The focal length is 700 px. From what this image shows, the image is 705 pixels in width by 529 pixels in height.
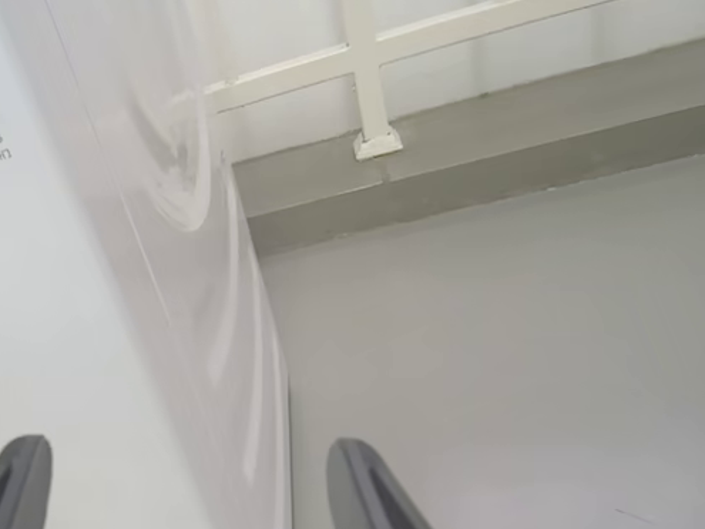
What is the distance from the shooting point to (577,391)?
0.796 meters

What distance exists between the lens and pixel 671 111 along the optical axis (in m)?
1.178

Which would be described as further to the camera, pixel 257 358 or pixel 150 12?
pixel 257 358

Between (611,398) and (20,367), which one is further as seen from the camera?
(611,398)

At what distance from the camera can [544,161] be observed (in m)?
1.191

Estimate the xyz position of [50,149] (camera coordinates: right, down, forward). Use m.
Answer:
(-0.121, -0.049, 0.275)

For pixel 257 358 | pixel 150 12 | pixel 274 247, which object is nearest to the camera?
pixel 150 12

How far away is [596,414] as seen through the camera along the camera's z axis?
762 millimetres

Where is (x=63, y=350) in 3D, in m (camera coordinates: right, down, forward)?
(-0.138, 0.038, 0.315)

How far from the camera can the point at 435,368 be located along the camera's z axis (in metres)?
0.870

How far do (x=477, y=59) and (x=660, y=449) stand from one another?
32.09 inches

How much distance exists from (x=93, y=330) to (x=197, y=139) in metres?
0.313

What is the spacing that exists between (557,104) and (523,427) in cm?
68.7

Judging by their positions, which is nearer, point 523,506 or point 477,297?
point 523,506

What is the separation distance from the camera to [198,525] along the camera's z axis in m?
0.380

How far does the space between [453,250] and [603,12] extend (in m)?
0.499

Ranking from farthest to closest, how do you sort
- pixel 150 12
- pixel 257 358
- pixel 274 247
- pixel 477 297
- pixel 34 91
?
pixel 274 247
pixel 477 297
pixel 257 358
pixel 150 12
pixel 34 91

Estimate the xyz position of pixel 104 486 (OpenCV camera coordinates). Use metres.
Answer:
(-0.136, 0.121, 0.359)

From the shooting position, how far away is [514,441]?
744 millimetres

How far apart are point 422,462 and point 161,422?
445mm

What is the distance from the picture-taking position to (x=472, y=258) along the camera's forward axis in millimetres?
1077

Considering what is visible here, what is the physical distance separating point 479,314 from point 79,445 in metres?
0.677

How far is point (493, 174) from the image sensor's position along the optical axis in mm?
1191
